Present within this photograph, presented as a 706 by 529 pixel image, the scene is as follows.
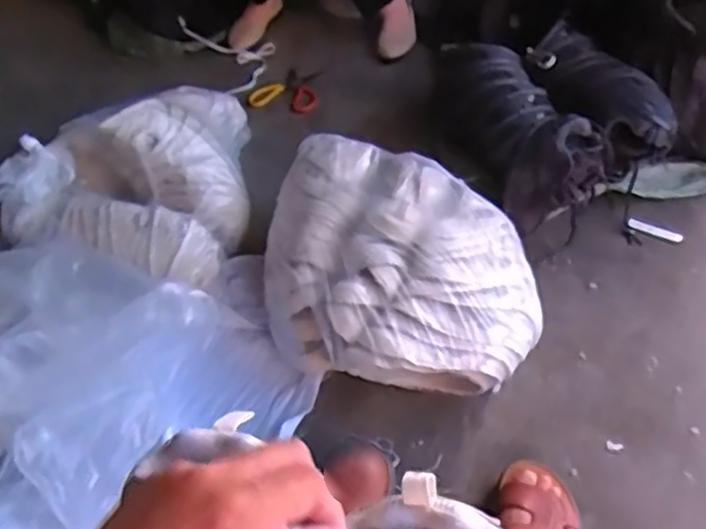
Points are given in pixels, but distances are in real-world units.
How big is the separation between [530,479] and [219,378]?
1.578ft

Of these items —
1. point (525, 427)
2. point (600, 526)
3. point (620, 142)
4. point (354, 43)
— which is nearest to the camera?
point (600, 526)

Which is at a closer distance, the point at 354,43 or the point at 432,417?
the point at 432,417

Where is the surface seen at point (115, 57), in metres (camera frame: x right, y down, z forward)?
(-0.529, -0.461, 1.529)

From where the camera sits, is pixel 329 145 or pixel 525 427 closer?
pixel 525 427

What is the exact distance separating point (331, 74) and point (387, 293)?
806 millimetres

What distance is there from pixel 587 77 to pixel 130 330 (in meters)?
0.81

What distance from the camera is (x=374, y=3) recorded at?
1.53 m

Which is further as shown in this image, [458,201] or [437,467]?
[458,201]

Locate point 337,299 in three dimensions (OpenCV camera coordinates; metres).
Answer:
(-0.021, 0.048, 0.928)

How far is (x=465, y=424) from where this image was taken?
965 mm

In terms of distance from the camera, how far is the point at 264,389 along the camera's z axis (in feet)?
3.37

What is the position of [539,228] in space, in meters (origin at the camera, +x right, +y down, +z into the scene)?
(0.309, -0.060, 1.135)

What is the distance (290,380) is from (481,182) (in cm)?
47.4

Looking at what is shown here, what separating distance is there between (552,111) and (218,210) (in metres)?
0.58

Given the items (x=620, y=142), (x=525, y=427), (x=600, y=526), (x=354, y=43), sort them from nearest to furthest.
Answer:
1. (x=600, y=526)
2. (x=525, y=427)
3. (x=620, y=142)
4. (x=354, y=43)

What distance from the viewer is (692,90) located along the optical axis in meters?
1.15

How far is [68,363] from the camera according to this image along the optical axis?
34.74 inches

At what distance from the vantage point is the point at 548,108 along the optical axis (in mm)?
1161

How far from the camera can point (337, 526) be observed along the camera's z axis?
33.3cm

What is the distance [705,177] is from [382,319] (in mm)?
678

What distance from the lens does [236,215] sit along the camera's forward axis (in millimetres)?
1152

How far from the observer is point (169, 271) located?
106.9 centimetres
